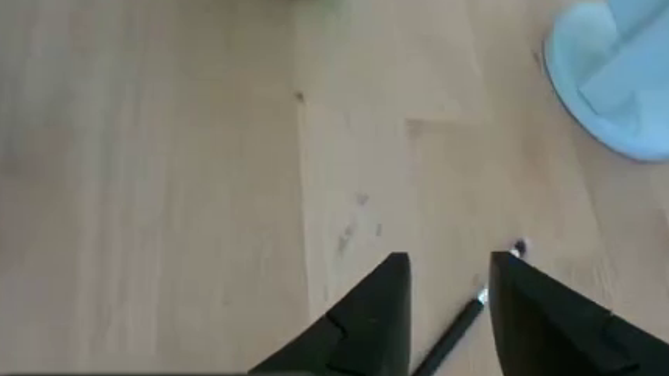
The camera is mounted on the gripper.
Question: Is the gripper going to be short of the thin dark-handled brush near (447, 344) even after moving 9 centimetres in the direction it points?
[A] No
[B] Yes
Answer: A

